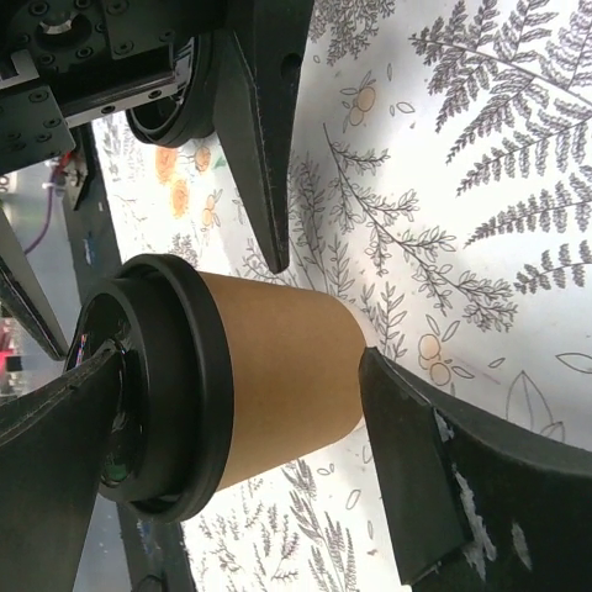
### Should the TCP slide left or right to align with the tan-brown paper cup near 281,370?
right

